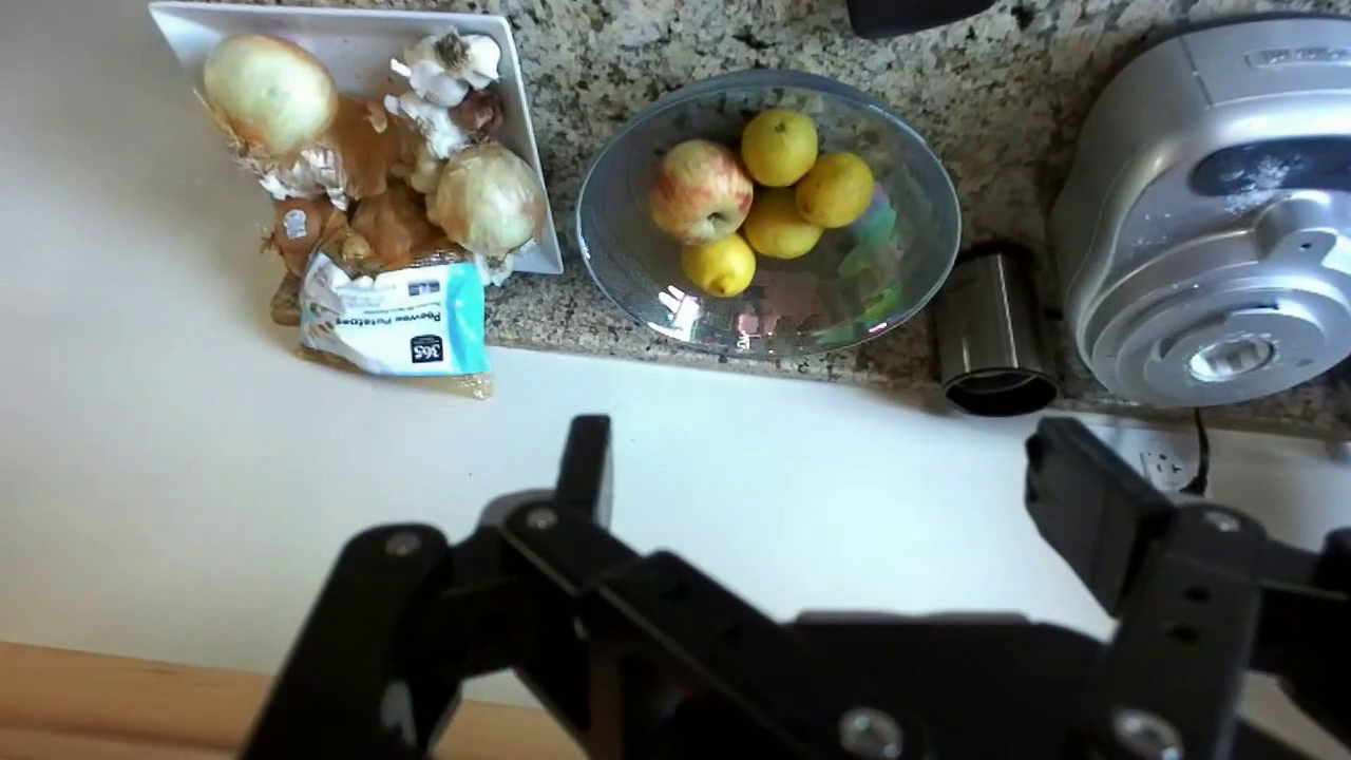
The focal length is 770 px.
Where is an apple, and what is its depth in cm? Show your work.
Position in the image: (701, 186)
Opposite edges: (675, 236), (727, 149)
Size in pixels = sqrt((727 - 675)**2 + (236 - 149)**2) = 101 px
Actual size ~ 8.3 cm
Distance = focal length * actual size / size in pixels = 770 * 8.3 / 101 = 63.3 cm
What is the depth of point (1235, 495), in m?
0.698
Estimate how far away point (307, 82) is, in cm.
56.0
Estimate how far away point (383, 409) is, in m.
0.741
